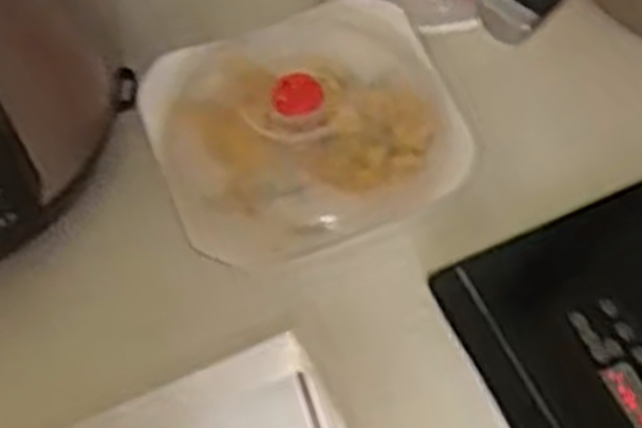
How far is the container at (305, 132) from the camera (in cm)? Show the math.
Edge pixels: (167, 185), (448, 87)
Physical size ≈ 18.0 cm
Size in the image = √((448 − 167)² + (185 − 87)²) = 298 px
Focal length ≈ 1110 px
Depth = focal length × physical size / size in the image = 1110 × 18.0 / 298 = 67.0 cm
